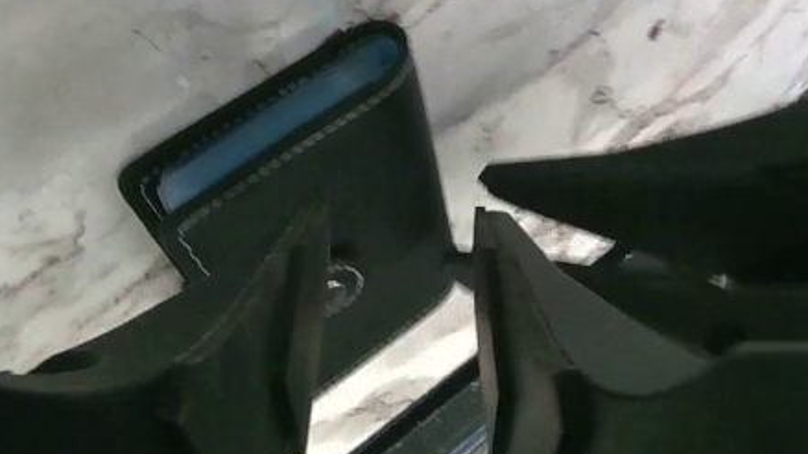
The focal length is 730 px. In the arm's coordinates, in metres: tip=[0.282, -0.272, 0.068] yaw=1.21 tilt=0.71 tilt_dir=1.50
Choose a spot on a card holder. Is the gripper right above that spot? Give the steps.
Card holder: pixel (334, 133)
Going straight down, the gripper lands at: (320, 152)
Offset right in the picture ≈ 0.004 m
Offset up in the picture ≈ 0.004 m
Picture right, in the arm's axes = (cos(yaw), sin(yaw)) = (cos(1.21), sin(1.21)) = (0.353, 0.936)
Picture up, in the arm's axes = (-sin(yaw), cos(yaw)) = (-0.936, 0.353)
Move = offset right · picture right + offset up · picture up = 0.004 · (0.353, 0.936) + 0.004 · (-0.936, 0.353) = (-0.002, 0.005) m
Goal = tip + move = (0.282, -0.272) + (-0.002, 0.005) = (0.280, -0.267) m
Distance to move = √((-0.002)² + 0.005²) = 0.005 m
Lined up (within 0.02 m)? 0.005 < 0.02, so yes
